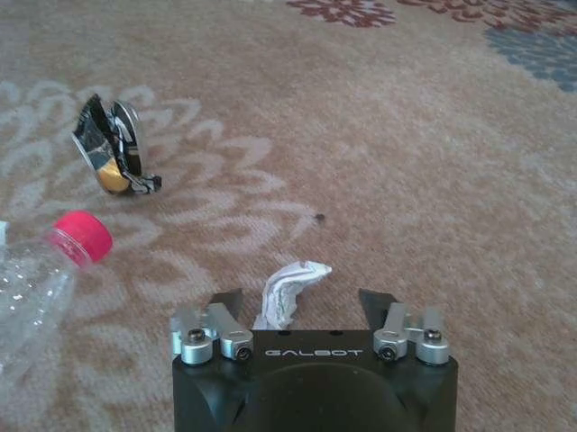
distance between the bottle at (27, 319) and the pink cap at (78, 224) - 6 centimetres
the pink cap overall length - 3 centimetres
